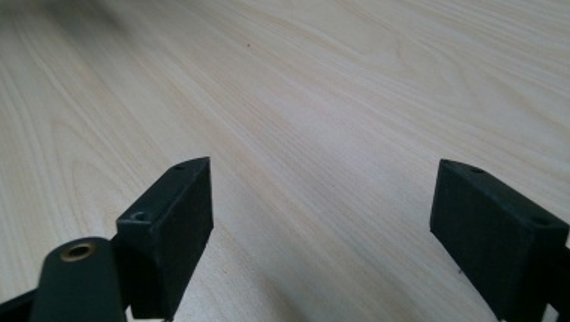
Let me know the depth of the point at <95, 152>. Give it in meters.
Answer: It's 0.175 m away.
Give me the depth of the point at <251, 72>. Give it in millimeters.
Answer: The camera is 195 mm from the point at <251, 72>.
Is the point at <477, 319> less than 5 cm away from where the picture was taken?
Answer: No
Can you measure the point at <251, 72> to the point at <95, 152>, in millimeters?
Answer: 97 mm
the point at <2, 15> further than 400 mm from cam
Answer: No
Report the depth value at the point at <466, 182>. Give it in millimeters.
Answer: It's about 81 mm away.
